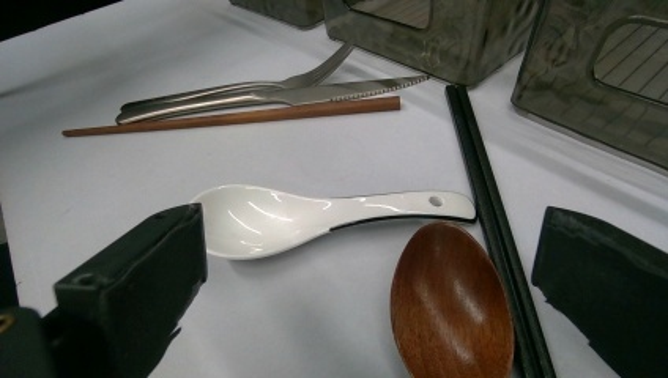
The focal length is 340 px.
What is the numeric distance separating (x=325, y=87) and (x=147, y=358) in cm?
21.3

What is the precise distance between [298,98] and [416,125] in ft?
0.284

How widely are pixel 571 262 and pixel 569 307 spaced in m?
0.011

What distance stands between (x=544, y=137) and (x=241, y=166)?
17.4cm

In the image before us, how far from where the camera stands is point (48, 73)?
34.6cm

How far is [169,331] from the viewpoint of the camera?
0.229ft

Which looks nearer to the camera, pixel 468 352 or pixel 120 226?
pixel 468 352

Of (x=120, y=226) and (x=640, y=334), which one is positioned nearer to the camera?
(x=640, y=334)

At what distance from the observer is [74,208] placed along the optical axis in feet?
0.673

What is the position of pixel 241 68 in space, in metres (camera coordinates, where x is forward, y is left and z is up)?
(0.292, 0.079, 0.103)

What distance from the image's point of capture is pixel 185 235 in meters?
0.074

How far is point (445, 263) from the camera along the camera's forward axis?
0.133m

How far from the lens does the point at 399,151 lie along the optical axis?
196 millimetres

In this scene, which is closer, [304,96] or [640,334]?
[640,334]

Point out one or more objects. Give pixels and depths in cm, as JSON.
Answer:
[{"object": "white ceramic spoon", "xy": [260, 221], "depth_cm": 16.0}, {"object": "brown wooden spoon", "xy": [452, 303], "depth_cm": 12.7}]

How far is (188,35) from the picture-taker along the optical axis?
1.186 feet

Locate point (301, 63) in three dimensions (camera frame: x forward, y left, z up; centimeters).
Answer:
(28.2, 2.6, 10.3)

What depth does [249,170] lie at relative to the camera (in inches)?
8.05
